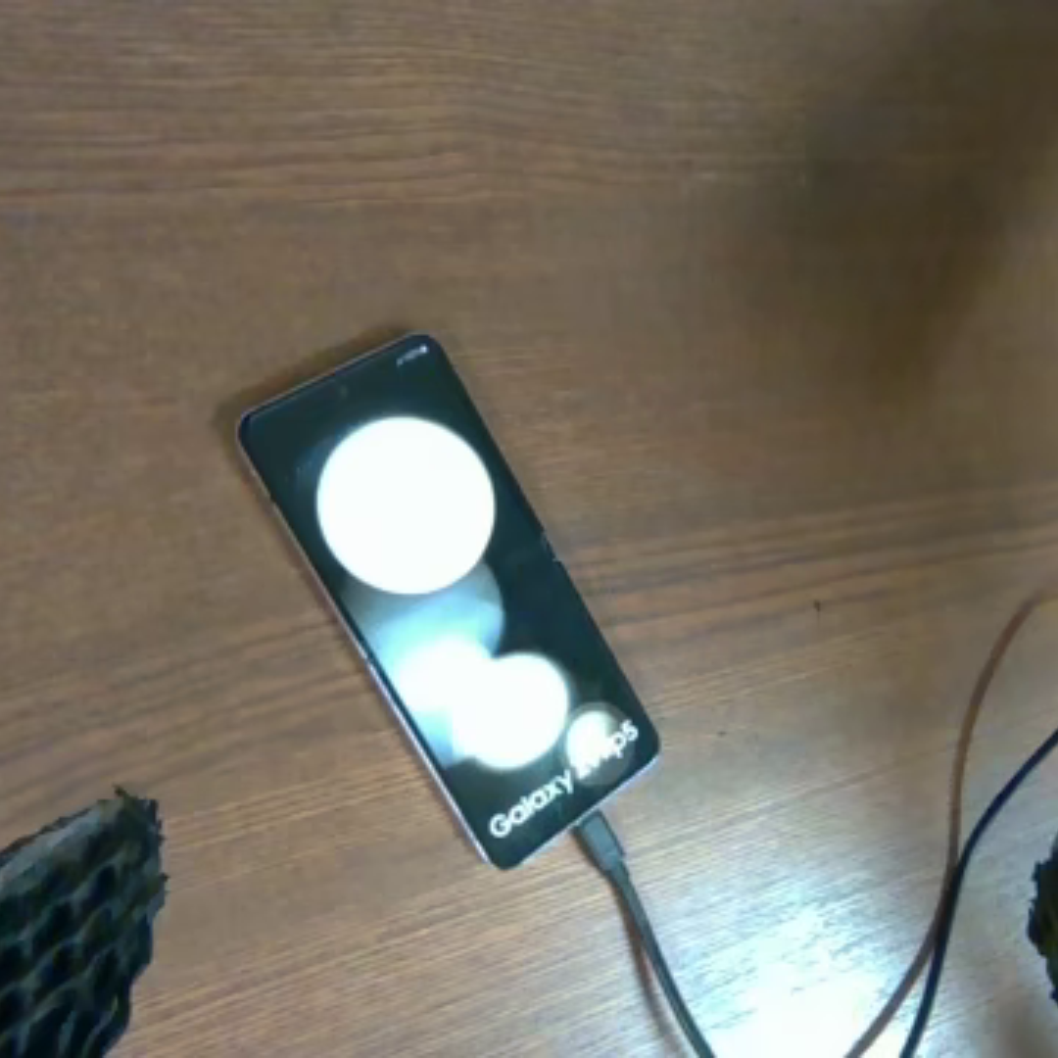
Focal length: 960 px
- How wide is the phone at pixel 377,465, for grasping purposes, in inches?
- 2.8 inches
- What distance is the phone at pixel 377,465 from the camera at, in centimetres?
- 30.1 centimetres
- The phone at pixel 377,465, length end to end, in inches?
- 6.5 inches
